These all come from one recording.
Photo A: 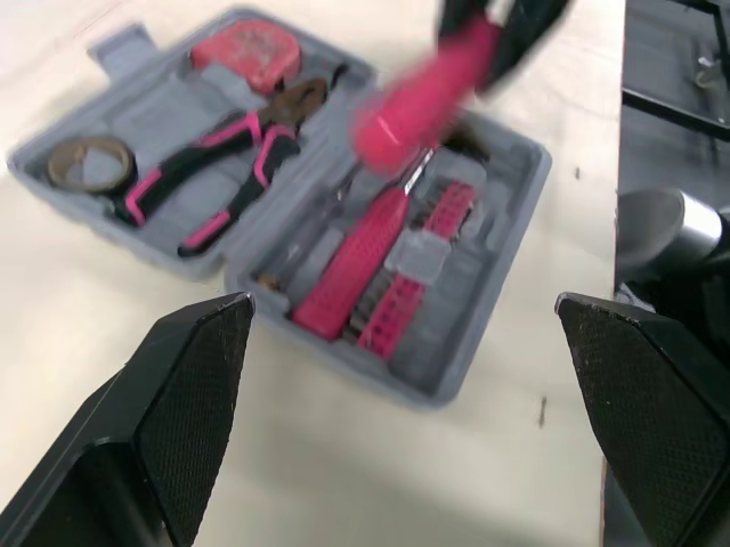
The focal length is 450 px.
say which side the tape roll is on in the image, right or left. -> left
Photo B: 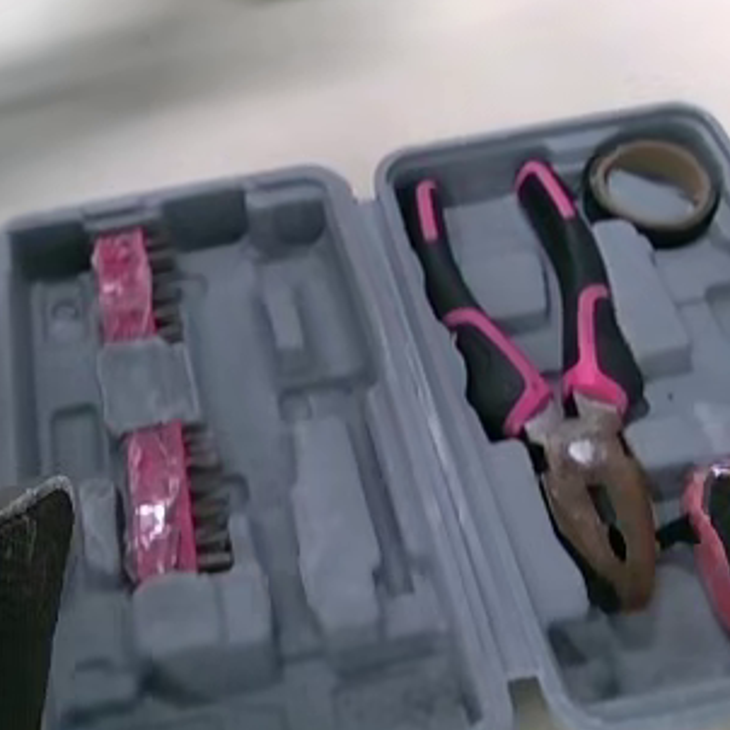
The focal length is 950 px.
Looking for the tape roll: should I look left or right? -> right
